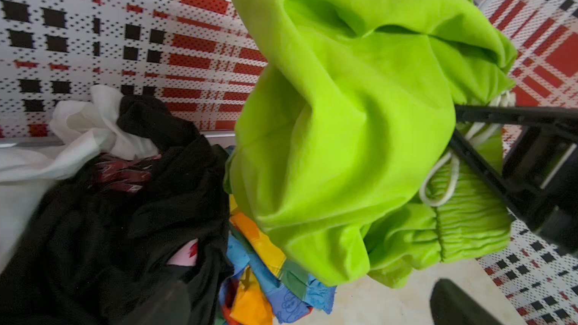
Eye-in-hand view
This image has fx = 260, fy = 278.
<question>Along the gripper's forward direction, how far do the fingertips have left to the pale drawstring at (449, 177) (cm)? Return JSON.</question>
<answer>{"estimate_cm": 8.3}</answer>
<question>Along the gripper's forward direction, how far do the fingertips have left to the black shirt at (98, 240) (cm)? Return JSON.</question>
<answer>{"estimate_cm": 8.6}</answer>
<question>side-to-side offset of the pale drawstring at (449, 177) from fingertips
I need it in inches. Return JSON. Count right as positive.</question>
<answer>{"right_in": 3.8}</answer>
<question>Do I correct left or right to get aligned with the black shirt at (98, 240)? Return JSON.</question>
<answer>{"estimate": "left"}</answer>
